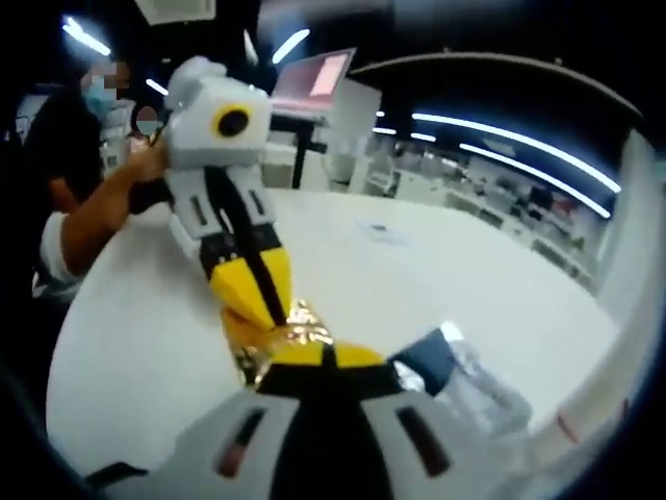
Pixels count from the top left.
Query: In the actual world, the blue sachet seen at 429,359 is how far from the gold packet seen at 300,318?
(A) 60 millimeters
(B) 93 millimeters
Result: B
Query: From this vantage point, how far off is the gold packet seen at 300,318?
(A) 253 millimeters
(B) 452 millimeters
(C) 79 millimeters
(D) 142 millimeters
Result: D
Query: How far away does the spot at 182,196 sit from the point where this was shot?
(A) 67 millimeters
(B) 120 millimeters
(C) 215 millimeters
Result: B
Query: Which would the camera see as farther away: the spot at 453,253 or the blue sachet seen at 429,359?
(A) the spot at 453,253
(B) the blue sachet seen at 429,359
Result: A
